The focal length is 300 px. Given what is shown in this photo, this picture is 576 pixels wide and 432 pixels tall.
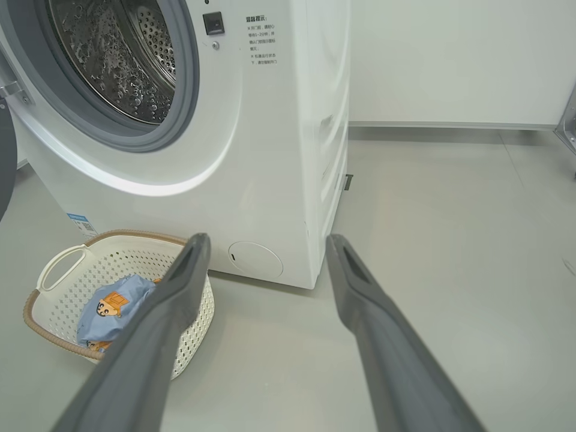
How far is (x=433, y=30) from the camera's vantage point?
80.9cm

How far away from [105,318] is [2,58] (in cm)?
46.3

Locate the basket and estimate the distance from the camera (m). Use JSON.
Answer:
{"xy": [57, 288], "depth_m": 0.485}

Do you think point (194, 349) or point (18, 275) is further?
point (18, 275)

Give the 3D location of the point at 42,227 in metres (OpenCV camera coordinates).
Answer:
(-0.788, 0.034, 0.850)

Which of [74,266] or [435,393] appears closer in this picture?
[435,393]

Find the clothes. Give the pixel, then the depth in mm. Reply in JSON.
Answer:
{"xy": [112, 306], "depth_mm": 490}

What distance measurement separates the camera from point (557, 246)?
24.98 inches

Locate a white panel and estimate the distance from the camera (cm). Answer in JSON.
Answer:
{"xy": [471, 60], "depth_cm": 83.2}

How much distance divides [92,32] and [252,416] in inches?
29.24

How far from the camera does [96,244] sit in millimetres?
548

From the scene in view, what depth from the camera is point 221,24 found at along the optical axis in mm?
332

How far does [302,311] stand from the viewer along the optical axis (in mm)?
557

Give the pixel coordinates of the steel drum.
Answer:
(117, 60)

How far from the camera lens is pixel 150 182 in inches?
19.98

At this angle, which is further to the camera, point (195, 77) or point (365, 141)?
point (365, 141)

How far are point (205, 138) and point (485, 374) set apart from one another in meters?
0.547

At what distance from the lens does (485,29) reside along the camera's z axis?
0.784 m

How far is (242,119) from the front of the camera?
374mm

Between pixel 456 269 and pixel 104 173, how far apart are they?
71.2 centimetres

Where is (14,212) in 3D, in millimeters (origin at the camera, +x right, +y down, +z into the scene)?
(-975, -17, 930)
